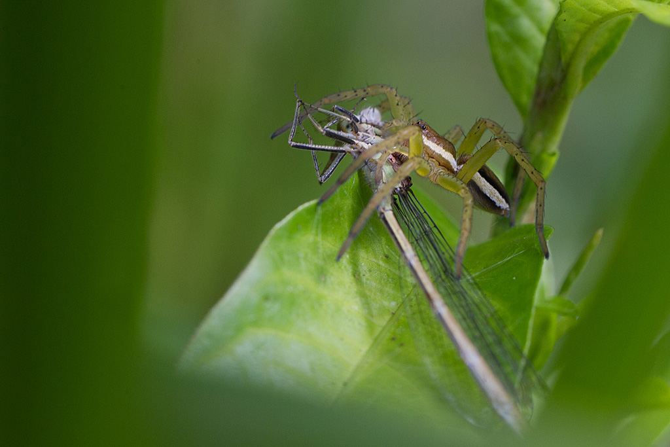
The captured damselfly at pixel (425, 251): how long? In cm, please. 3.5 cm.
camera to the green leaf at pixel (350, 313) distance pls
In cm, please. 6.0 cm.
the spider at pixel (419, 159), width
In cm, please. 1.7 cm.
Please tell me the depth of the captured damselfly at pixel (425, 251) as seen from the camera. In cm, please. 6.9 cm.
